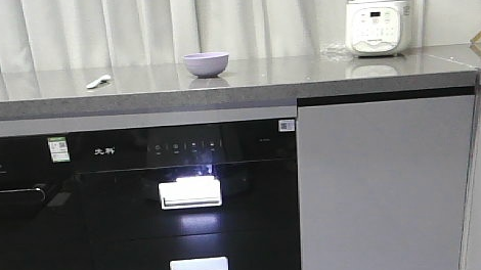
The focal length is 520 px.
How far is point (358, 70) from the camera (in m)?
1.416
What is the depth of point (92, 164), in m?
1.341
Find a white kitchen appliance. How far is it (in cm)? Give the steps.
Pixel: (378, 24)
Edges: (346, 14), (409, 14)
Apparent span = 409 - 346 = 63 px
True span ≈ 19.1 cm
Depth = focal length × true span / apparent span = 520 × 19.1 / 63 = 157.7 cm
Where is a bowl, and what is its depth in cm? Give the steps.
Pixel: (207, 64)
Edges: (185, 64), (226, 64)
Apparent span = 226 - 185 = 41 px
True span ≈ 11.1 cm
Depth = focal length × true span / apparent span = 520 × 11.1 / 41 = 140.8 cm
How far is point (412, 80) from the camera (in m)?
1.280
